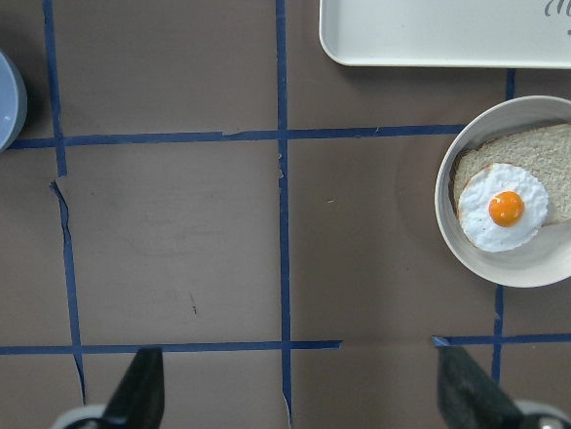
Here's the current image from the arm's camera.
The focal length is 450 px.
### How much does the wrist need to advance for the fingertips to be even with the round off-white plate located at <455, 243>?
Around 31.5cm

### left or right to line up w/ the round off-white plate located at <455, 243>?
Right

